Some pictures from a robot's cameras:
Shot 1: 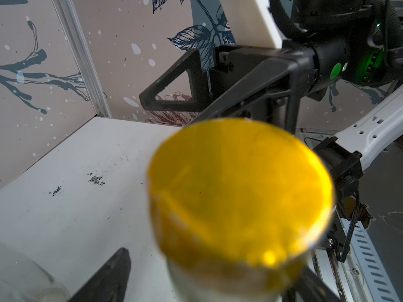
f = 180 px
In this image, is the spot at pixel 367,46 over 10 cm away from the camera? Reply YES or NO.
YES
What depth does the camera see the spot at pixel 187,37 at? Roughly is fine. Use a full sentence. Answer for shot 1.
The range from the camera to the spot at pixel 187,37 is 54 cm.
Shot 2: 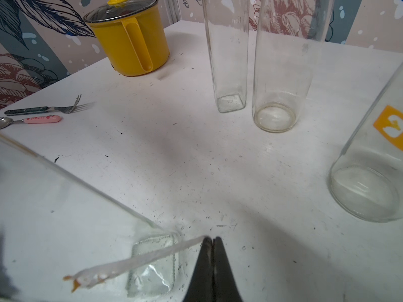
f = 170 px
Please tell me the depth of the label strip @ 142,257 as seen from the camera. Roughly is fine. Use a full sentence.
From the viewpoint of this photo, the label strip @ 142,257 is 19 cm away.
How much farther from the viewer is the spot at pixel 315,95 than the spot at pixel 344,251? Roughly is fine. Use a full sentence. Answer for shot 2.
The spot at pixel 315,95 is more remote from the camera than the spot at pixel 344,251 by 14 cm.
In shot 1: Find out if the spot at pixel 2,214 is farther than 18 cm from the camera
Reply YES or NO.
YES
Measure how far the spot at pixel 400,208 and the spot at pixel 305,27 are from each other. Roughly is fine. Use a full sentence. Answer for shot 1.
The real-world distance between the spot at pixel 400,208 and the spot at pixel 305,27 is approximately 48 cm.
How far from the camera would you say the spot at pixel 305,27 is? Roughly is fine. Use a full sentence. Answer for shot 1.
The depth of the spot at pixel 305,27 is 17 cm.
